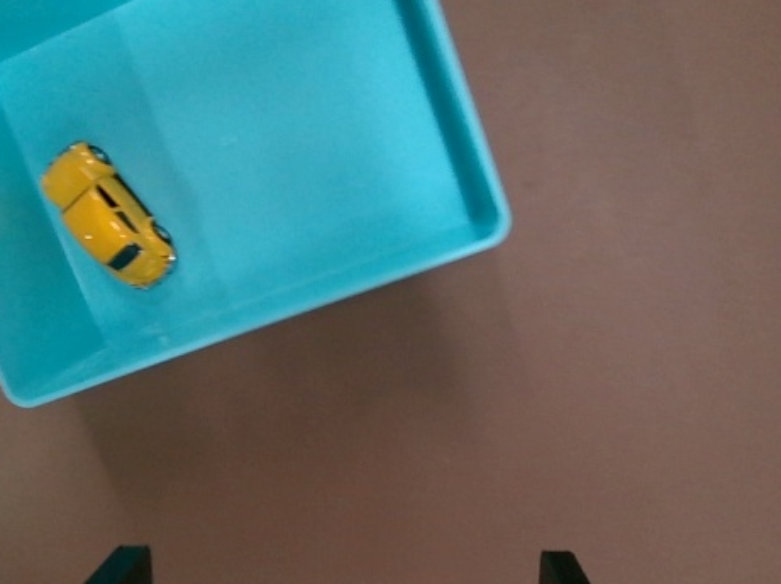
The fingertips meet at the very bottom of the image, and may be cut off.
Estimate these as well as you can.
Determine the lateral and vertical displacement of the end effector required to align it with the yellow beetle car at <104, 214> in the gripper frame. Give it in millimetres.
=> left: 181 / up: 106
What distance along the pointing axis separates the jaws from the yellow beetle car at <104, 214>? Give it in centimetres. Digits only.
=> 28
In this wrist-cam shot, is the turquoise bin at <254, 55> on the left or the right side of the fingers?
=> left
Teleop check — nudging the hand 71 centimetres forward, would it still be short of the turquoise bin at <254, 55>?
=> No.
